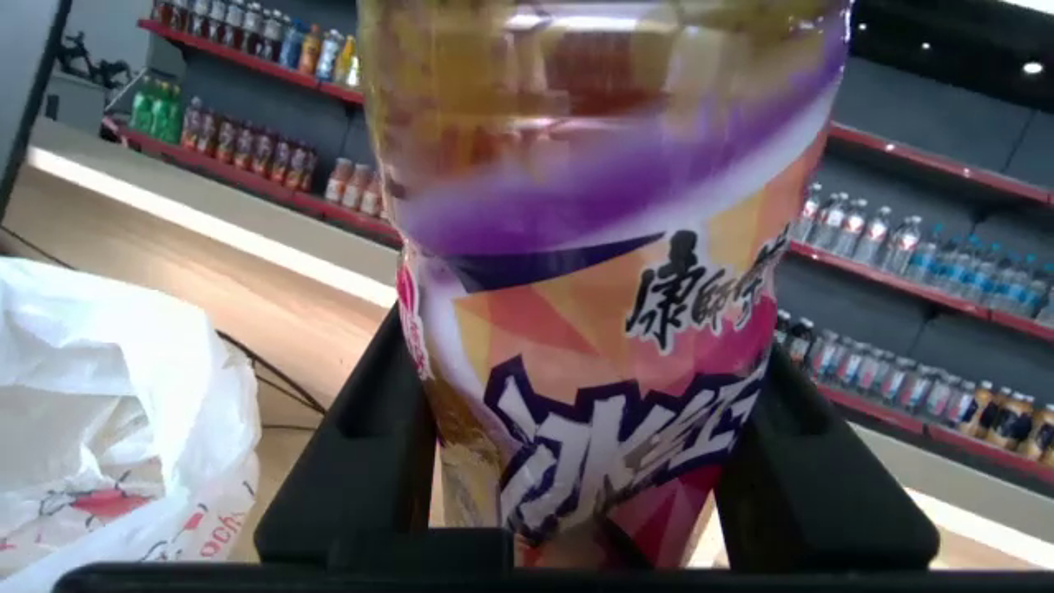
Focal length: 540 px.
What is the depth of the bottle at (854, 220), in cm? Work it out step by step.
Actual size ≈ 18.2 cm
Edge pixels: (841, 256), (862, 199)
Apparent size = √((862 - 841)² + (256 - 199)²) = 61 px
Depth = focal length × actual size / apparent size = 540 × 18.2 / 61 = 161.1 cm
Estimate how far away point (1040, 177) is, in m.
1.657
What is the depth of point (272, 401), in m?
0.535
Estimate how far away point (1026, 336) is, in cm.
169.3
